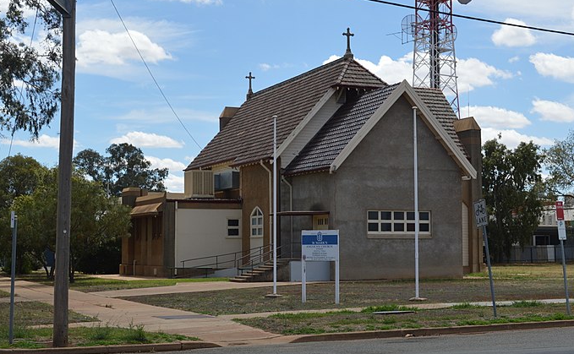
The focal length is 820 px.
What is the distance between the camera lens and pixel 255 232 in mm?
39827

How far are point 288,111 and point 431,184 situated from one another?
28.4ft

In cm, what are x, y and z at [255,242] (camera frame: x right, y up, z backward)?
(-151, -318, -3967)

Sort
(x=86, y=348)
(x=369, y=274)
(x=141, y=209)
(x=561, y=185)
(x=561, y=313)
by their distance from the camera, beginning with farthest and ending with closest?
(x=561, y=185) → (x=141, y=209) → (x=369, y=274) → (x=561, y=313) → (x=86, y=348)

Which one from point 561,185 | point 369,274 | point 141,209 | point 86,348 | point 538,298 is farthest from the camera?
point 561,185

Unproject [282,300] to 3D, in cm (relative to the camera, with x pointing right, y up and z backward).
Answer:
(-13, -369, -2458)

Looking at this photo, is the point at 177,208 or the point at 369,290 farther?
the point at 177,208

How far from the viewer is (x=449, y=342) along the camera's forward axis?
15915mm

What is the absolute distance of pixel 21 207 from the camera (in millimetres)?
43423

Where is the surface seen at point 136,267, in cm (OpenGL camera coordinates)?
(-833, -501, -4563)

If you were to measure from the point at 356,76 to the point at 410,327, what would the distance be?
2372cm

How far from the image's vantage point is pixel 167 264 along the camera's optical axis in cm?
4033

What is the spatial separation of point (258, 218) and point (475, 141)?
1228 cm

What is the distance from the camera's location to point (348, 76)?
131 feet

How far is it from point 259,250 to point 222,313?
17985 mm

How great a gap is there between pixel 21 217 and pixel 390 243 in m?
17.5

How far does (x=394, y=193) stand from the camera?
3559 cm

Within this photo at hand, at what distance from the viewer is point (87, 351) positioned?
15.0 m

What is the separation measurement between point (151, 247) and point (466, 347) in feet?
98.2

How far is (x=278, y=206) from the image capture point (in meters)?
37.7

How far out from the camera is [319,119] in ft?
128

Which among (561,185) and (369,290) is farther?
(561,185)

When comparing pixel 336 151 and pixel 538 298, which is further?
pixel 336 151
